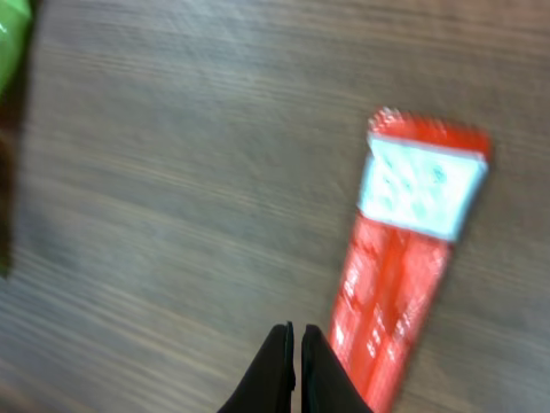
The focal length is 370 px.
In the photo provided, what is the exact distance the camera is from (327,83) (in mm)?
119

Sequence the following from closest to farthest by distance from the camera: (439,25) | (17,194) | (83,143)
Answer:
(439,25)
(83,143)
(17,194)

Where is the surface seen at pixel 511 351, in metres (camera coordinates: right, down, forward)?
(0.079, 0.049, 0.119)

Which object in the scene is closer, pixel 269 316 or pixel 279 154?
pixel 279 154

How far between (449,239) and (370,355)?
52 mm

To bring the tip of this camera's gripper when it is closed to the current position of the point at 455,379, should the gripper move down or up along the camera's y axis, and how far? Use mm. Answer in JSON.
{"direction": "down", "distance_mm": 28}

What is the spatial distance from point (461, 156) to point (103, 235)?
158mm

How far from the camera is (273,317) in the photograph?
0.155m

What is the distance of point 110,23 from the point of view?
146mm

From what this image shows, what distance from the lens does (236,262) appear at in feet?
0.506

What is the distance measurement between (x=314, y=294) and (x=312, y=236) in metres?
0.024

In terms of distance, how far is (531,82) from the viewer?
97 mm

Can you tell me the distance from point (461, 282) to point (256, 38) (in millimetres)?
106

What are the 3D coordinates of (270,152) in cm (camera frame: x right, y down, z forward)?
(-0.1, -2.0, 13.4)

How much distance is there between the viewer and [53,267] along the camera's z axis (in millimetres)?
203

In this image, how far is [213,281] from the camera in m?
0.162

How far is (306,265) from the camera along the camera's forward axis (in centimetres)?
14.1

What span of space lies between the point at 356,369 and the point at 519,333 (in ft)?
0.187

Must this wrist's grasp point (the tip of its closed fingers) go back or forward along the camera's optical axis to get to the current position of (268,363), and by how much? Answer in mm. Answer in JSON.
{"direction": "back", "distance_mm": 24}

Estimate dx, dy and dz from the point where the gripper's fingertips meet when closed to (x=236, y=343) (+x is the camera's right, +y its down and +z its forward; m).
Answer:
(-0.022, 0.026, 0.072)

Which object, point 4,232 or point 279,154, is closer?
point 279,154

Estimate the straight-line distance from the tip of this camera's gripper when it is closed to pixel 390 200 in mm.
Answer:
54

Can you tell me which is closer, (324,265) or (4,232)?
(324,265)

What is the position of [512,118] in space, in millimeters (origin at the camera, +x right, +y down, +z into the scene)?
(68, -25, 101)

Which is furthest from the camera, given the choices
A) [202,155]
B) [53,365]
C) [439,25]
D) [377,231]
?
[53,365]

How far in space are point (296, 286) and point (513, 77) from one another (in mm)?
100

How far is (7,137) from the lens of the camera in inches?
7.38
